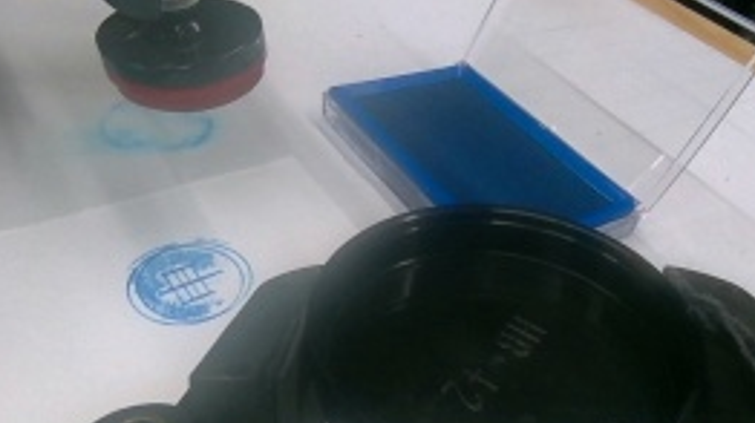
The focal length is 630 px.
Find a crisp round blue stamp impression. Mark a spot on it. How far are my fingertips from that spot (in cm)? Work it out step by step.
Where the fingertips would meet: pixel (492, 332), depth ≈ 11.2 cm
Crisp round blue stamp impression: pixel (191, 277), depth ≈ 22.7 cm
Forward = object depth - fingertip depth = 22.7 - 11.2 = 11.5 cm
Right of the fingertips ≈ -10.0 cm
Down from the fingertips ≈ -1.3 cm
Distance = √(forward² + right² + down²) = √(11.5² + (-10.0)² + (-1.3)²) = 15.3 cm
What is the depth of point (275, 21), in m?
0.37
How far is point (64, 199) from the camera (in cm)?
24.3
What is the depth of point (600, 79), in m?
0.29
